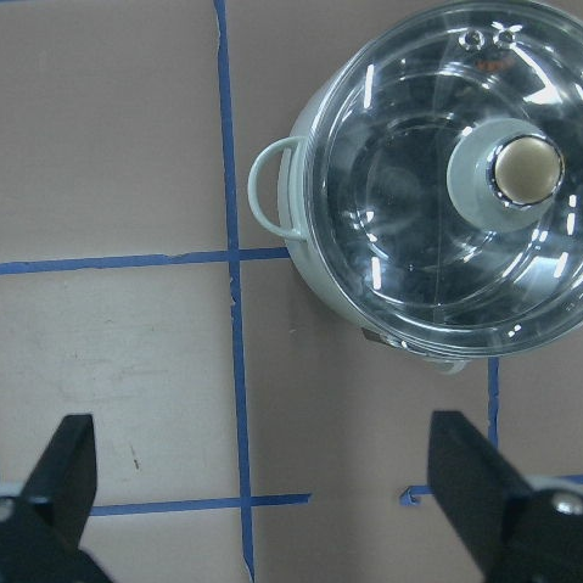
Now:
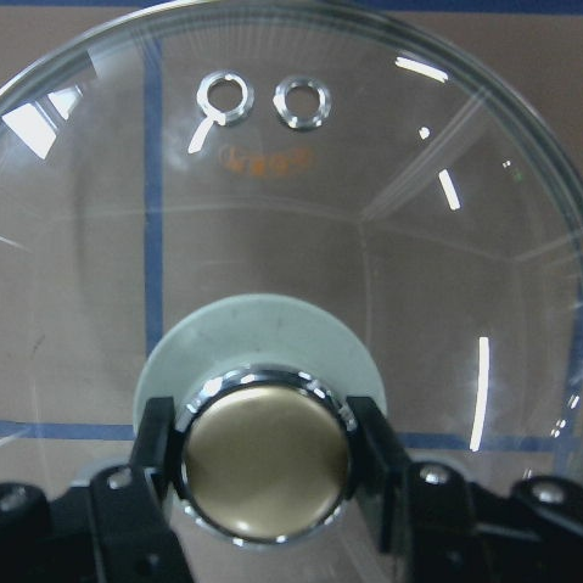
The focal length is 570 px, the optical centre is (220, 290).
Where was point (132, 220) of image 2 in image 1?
out of view
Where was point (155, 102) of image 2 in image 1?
out of view
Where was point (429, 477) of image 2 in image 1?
on the gripper
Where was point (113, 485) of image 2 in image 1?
on the gripper
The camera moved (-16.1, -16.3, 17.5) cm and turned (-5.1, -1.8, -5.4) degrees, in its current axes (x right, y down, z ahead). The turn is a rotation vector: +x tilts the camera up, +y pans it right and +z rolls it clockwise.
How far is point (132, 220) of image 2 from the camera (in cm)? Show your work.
In image 1: out of view, so can't triangulate
Depth by eye ≈ 31.4 cm
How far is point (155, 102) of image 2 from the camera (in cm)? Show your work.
In image 1: out of view, so can't triangulate
Depth by eye ≈ 29.8 cm
